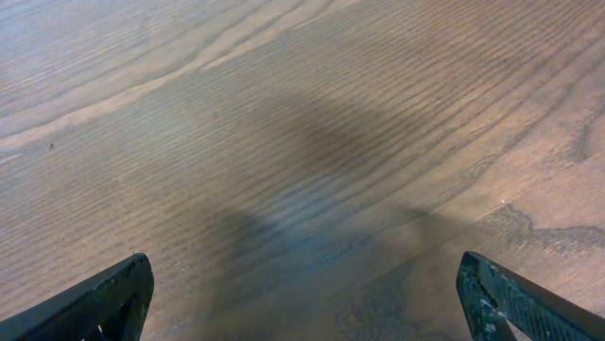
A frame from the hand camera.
Could you check which is nearer to the camera, the spot at (586, 52) or the spot at (565, 289)?
Closer: the spot at (565, 289)
Could you check which is nearer to the camera, the spot at (202, 249) or the spot at (130, 26)?
Closer: the spot at (202, 249)
